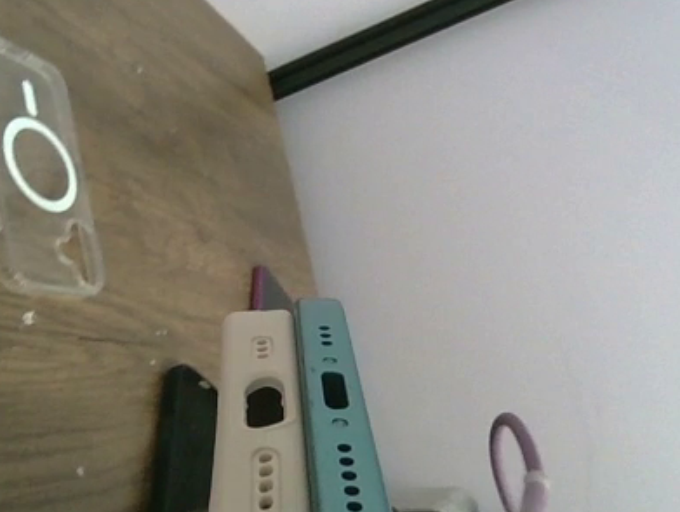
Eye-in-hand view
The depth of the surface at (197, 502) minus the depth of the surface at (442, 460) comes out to -0.332 m.
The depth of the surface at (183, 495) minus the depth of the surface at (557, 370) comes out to -0.329 m.
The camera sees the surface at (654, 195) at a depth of 0.743 m.
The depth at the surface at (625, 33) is 0.790 m.
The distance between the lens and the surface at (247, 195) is 0.688 m.
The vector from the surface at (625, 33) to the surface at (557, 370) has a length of 0.379 m.
